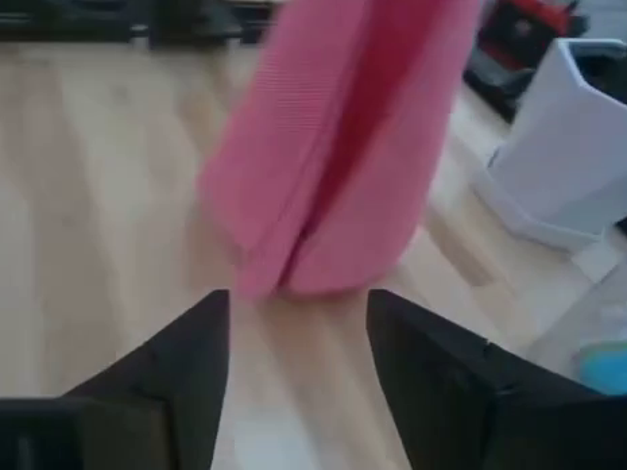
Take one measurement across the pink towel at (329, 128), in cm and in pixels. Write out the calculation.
Physical span ≈ 11.3 cm
Opposite edges: (242, 101), (435, 162)
Span in the image = √((435 − 242)² + (162 − 101)²) = 202 px
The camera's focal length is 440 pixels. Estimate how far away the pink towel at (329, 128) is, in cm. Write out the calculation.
Distance = focal length × physical span ÷ span in the image = 440 × 11.3 ÷ 202 = 24.6 cm
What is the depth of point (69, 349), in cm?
25.5
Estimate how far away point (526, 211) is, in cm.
39.5
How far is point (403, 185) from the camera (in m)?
0.251
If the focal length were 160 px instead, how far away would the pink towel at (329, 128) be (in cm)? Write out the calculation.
Distance = focal length × physical span ÷ span in the image = 160 × 11.3 ÷ 202 = 9.0 cm
